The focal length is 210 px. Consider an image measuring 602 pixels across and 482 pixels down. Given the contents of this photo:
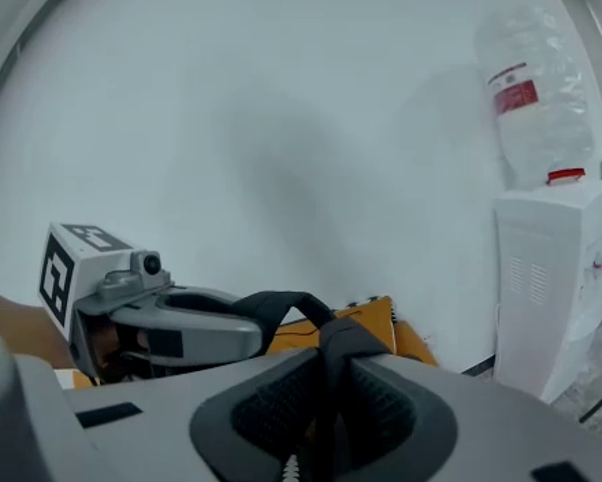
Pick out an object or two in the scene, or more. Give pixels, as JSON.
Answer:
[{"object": "strap", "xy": [283, 301]}]

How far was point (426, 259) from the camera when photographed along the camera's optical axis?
571 mm

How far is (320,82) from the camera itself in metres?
0.494

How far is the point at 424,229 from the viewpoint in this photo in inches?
21.77

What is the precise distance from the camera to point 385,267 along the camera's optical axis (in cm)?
58.6

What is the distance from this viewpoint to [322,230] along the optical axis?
57.9 centimetres

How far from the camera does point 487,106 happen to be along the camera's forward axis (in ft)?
1.475

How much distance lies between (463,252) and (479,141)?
1.195ft

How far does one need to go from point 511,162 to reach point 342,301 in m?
0.668

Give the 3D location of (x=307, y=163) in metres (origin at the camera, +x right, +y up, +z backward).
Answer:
(0.014, 0.209, -0.544)

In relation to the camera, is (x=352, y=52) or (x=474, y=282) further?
(x=474, y=282)

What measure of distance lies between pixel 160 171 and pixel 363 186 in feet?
1.999

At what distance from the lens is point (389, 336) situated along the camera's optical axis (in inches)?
16.71

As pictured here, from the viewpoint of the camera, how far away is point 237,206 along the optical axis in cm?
58.2

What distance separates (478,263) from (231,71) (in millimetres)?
982

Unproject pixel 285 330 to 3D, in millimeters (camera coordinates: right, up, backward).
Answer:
(-51, -272, -605)
